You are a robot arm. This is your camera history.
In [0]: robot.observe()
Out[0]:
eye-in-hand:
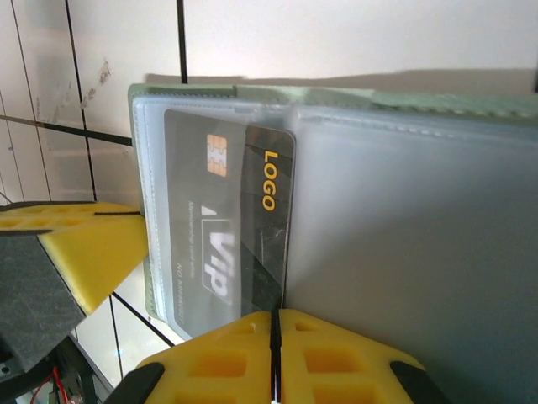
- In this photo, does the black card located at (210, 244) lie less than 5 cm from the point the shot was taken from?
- No
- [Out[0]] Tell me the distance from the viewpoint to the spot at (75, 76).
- The range from the camera to the spot at (75, 76) is 18 cm.
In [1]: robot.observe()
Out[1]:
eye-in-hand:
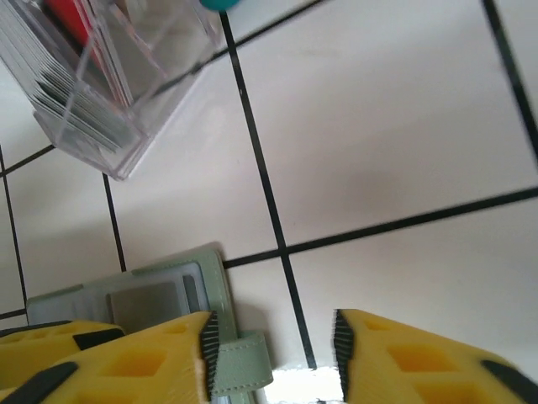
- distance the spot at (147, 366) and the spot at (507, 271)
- As the crow flies, the spot at (147, 366) to the spot at (507, 271) is 12 cm.
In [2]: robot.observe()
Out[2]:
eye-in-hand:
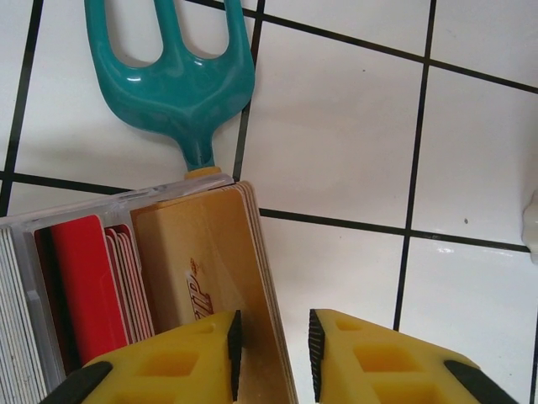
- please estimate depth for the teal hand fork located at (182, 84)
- The distance between the lens and the teal hand fork located at (182, 84) is 15 cm.
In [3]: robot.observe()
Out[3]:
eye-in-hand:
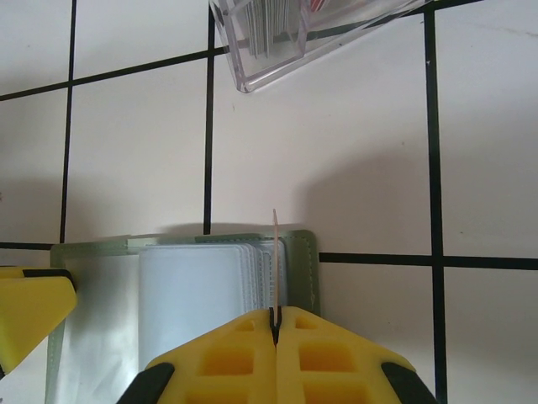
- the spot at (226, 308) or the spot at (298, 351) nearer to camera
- Measured from the camera, the closer of the spot at (226, 308) and the spot at (298, 351) is the spot at (298, 351).
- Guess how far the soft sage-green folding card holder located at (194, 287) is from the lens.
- In this image, the depth of the soft sage-green folding card holder located at (194, 287) is roughly 15 cm.
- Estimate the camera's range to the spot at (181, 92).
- From where the picture was taken, the spot at (181, 92) is about 17 cm away.
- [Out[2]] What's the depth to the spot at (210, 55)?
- Measured from the camera, the spot at (210, 55) is 16 cm away.
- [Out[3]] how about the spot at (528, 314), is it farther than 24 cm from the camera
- No
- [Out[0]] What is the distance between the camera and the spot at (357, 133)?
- The spot at (357, 133) sits 7 cm from the camera.
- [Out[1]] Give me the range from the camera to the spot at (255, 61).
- The picture puts the spot at (255, 61) at a depth of 15 cm.
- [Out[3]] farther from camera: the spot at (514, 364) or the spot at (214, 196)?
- Out of the spot at (514, 364) and the spot at (214, 196), the one further from the camera is the spot at (214, 196).
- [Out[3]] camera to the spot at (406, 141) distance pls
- From where the picture was taken, the spot at (406, 141) is about 13 cm away.
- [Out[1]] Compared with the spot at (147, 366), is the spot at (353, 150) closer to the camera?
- No
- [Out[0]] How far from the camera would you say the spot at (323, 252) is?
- The range from the camera to the spot at (323, 252) is 8 cm.
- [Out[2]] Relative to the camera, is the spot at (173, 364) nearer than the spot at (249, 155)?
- Yes
